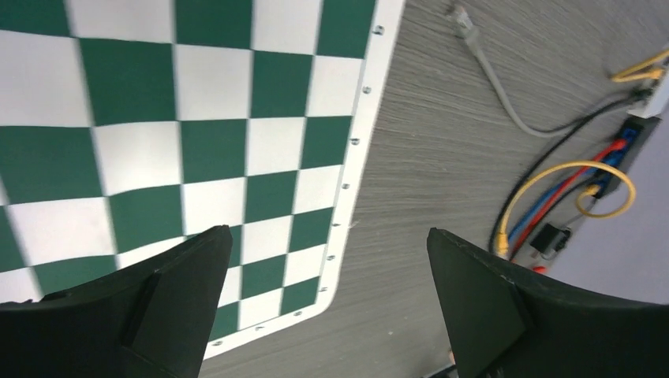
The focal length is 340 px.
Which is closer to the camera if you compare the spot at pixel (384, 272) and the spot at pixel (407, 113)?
the spot at pixel (407, 113)

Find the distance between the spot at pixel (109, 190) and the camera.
0.171 m

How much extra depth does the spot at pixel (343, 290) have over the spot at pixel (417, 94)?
0.085 m

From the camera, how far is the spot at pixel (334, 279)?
0.321 m

